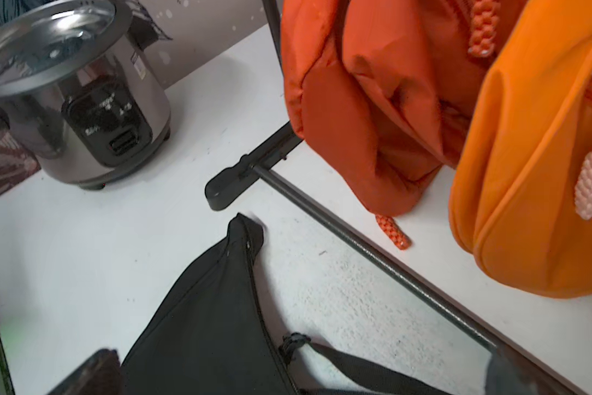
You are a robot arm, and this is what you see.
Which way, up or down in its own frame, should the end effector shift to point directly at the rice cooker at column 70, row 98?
down

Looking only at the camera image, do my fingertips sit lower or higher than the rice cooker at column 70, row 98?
lower

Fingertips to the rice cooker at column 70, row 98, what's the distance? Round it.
0.42 m

